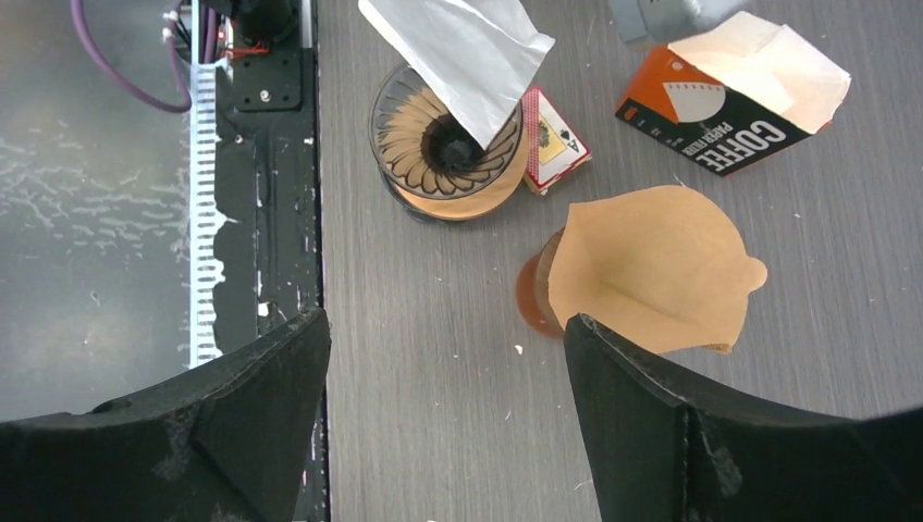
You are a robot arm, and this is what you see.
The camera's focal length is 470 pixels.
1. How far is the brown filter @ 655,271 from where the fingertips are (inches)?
8.1 inches
